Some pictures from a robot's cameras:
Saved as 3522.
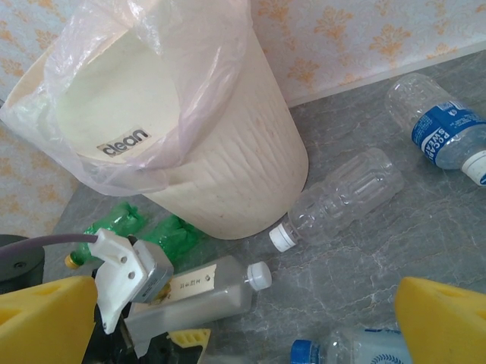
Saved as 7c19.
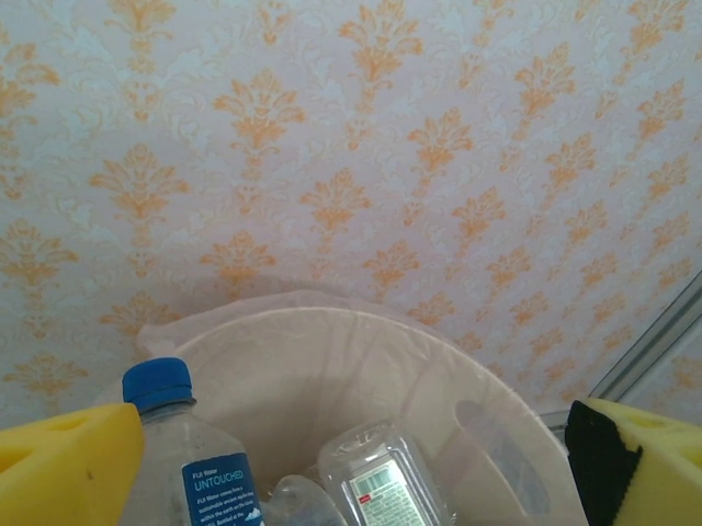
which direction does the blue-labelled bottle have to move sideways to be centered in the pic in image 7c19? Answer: right
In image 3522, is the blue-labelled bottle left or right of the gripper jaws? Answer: right
